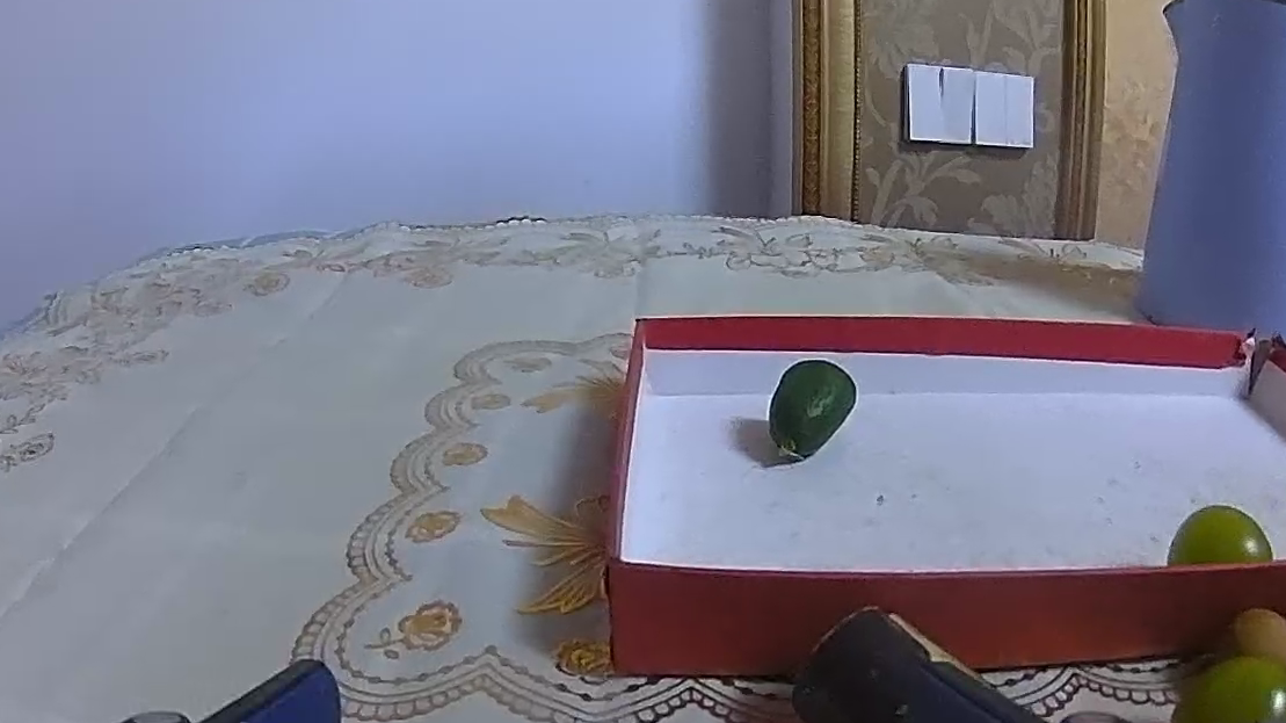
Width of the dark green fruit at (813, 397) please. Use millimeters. About 28 mm.
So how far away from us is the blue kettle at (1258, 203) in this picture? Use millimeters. About 398 mm.
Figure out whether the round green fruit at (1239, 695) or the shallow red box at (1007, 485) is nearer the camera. The round green fruit.
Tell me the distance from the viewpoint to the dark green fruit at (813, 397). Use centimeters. About 31.4 cm.
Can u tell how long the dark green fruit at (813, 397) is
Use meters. About 0.040 m.
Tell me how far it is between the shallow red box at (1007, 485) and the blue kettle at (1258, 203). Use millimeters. About 304 mm.
